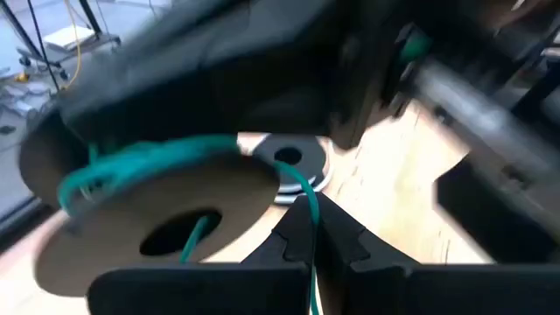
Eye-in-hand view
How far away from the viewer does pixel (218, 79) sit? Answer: roughly 72 millimetres
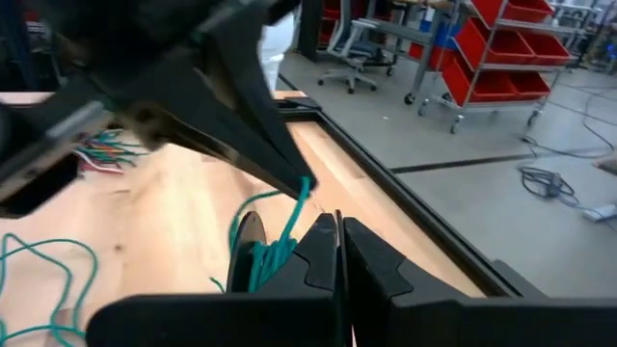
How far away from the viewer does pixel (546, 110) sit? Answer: roughly 3744 millimetres
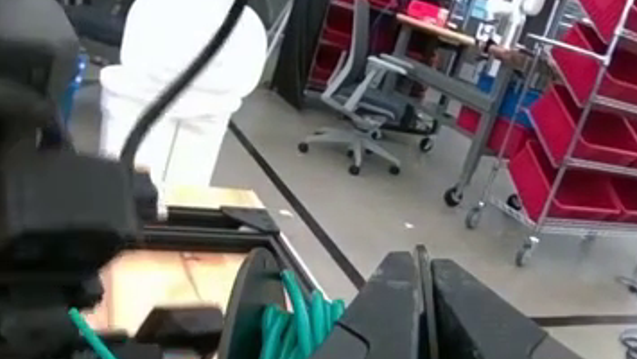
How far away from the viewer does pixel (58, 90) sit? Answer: roughly 236 millimetres
